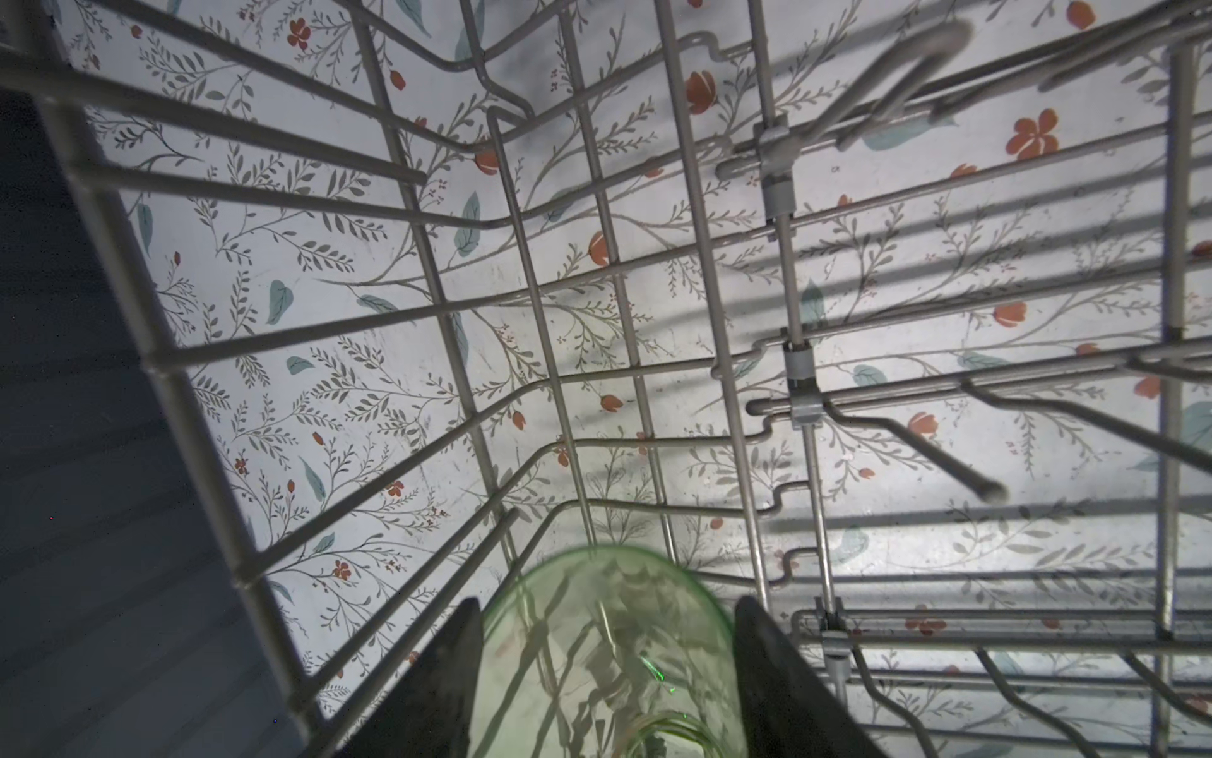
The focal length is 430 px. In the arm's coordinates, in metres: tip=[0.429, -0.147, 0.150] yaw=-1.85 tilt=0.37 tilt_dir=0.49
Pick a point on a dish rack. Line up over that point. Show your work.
Dish rack: pixel (810, 406)
Going straight down, the gripper lands at: (673, 428)
Offset right in the picture: about 0.055 m
Offset up in the picture: about 0.026 m
Picture right, in the arm's axes = (cos(yaw), sin(yaw)) = (cos(-1.85), sin(-1.85)) = (-0.276, -0.961)
Picture up, in the arm's axes = (-sin(yaw), cos(yaw)) = (0.961, -0.276)
Move = offset right * picture right + offset up * picture up = 0.055 * (-0.276, -0.961) + 0.026 * (0.961, -0.276) = (0.010, -0.060) m
New position = tip + move = (0.429, -0.147) + (0.010, -0.060) = (0.439, -0.207) m
Distance to move = sqrt(0.010^2 + (-0.060)^2) = 0.061 m
Lined up before moving (within 0.02 m)? 0.061 >= 0.02, so no
